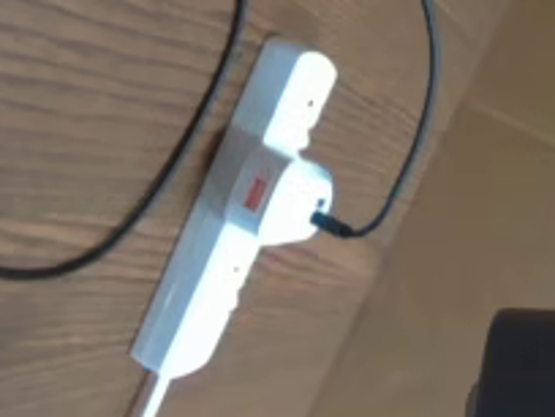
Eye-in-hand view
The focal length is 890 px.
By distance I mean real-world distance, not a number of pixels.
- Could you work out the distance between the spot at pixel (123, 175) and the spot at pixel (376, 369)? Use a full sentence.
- The distance separating the spot at pixel (123, 175) and the spot at pixel (376, 369) is roughly 50.0 cm.
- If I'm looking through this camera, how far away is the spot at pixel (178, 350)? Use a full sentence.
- From the lens, the spot at pixel (178, 350) is about 52.8 cm away.
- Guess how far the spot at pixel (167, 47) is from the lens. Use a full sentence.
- The spot at pixel (167, 47) sits 42.6 cm from the camera.
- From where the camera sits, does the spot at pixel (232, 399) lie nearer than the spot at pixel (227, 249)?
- no
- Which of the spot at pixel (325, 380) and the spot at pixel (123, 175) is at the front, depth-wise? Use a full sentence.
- Of the two, the spot at pixel (325, 380) and the spot at pixel (123, 175), the one nearest the camera is the spot at pixel (123, 175).
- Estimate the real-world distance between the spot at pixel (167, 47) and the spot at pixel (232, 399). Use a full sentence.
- Going straight from the spot at pixel (167, 47) to the spot at pixel (232, 399) covers 35.7 cm.
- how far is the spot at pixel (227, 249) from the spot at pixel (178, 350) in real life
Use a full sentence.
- As the crow flies, the spot at pixel (178, 350) to the spot at pixel (227, 249) is 6.8 cm.
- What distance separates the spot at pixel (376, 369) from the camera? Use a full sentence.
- Judging by eye, the spot at pixel (376, 369) is 87.7 cm from the camera.
